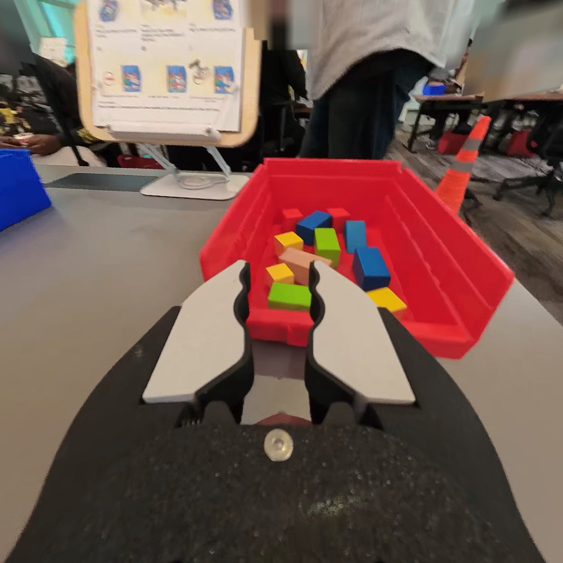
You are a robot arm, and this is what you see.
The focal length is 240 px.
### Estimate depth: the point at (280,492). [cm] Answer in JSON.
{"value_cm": 4.3}

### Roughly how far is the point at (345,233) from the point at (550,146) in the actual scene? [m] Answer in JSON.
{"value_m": 2.613}

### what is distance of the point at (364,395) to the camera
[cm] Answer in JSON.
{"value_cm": 6.2}

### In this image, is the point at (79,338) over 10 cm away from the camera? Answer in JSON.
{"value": true}

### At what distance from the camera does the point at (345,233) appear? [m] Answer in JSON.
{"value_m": 0.365}

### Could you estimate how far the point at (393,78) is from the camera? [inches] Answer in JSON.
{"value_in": 22.0}

